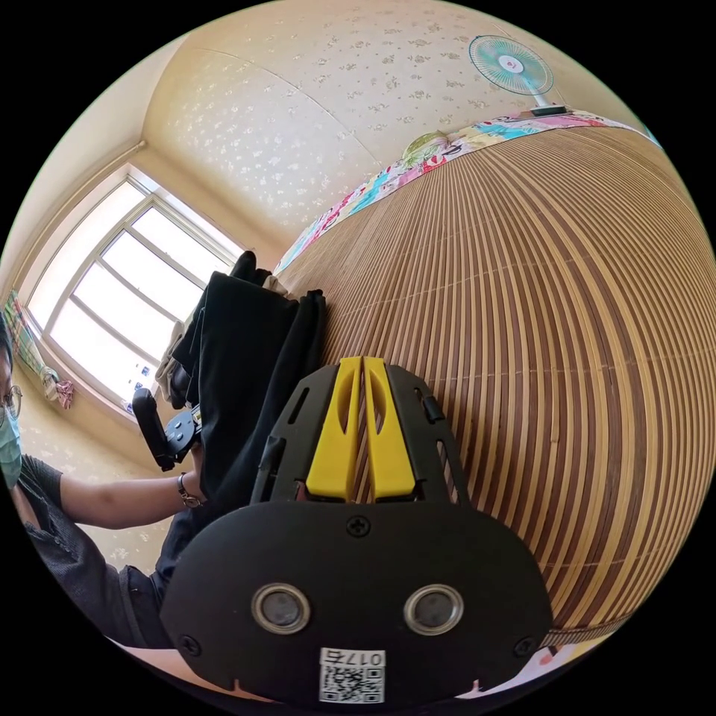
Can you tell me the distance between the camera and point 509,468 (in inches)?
4.15

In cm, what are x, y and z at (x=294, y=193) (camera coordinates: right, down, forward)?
(-50.3, -139.1, 129.9)

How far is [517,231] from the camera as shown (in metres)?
0.179

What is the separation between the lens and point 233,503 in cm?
20.2

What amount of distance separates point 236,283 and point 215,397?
0.736ft

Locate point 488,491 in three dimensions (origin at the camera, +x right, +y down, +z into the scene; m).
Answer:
(0.087, 0.082, 0.107)

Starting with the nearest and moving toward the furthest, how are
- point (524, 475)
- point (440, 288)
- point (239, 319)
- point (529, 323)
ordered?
point (524, 475), point (529, 323), point (440, 288), point (239, 319)

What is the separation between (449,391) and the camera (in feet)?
0.541

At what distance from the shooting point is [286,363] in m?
0.264

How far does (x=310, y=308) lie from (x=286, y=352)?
4.61 inches

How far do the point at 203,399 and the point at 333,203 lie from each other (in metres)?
1.745

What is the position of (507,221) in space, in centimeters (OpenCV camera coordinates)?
(20.2, -19.5, 19.5)

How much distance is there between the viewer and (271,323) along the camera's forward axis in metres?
0.359

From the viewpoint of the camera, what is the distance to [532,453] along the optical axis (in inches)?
3.87

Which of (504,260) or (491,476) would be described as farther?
(504,260)

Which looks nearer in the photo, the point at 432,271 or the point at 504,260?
the point at 504,260

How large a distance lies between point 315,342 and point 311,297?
11.5 centimetres

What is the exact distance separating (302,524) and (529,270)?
25.4cm

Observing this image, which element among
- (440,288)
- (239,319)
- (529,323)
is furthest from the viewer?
(239,319)

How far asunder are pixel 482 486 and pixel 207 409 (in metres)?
0.367

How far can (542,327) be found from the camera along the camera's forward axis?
126 millimetres

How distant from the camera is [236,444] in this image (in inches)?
10.50

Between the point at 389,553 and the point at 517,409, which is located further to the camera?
the point at 517,409
